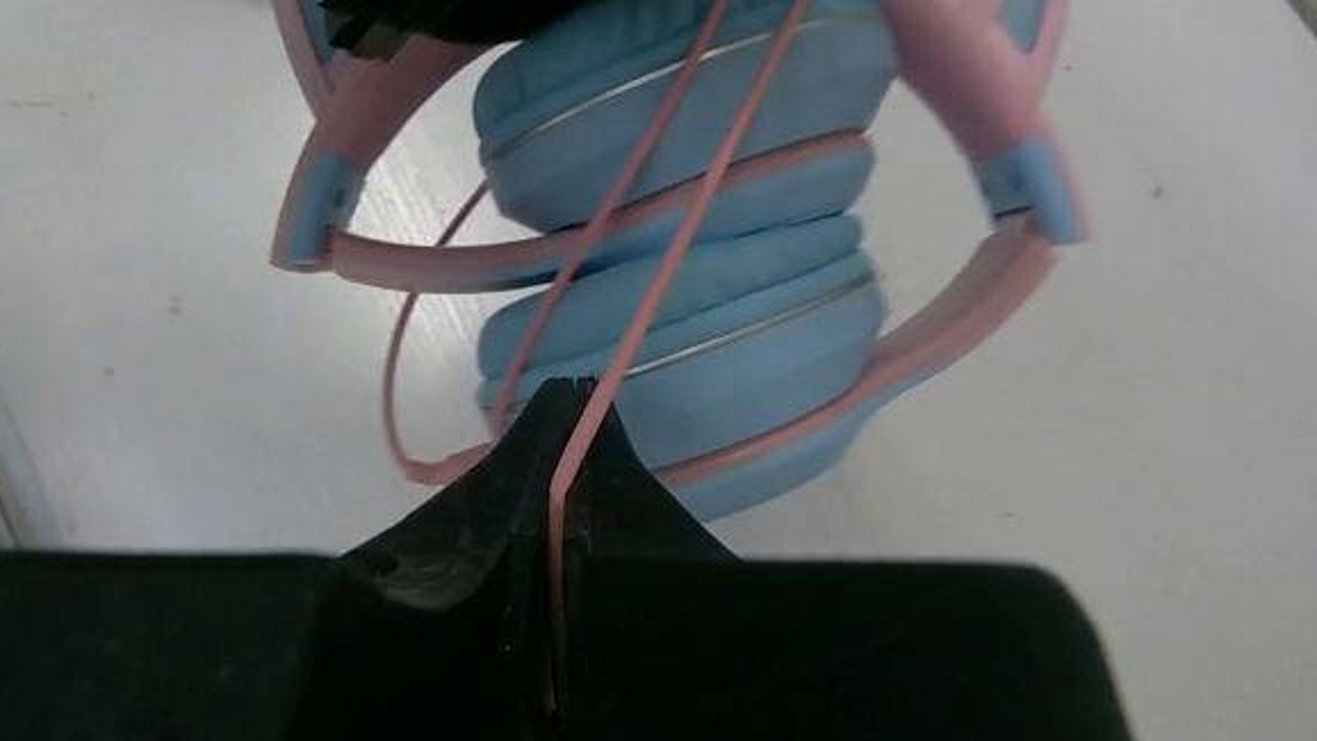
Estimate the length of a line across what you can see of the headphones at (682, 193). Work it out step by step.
Physical size ≈ 15.8 cm
Edges: (287, 192), (1075, 194)
Size in pixels = √((1075 − 287)² + (194 − 192)²) = 788 px
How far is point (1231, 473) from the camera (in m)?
0.43
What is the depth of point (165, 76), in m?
0.44
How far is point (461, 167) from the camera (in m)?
0.44
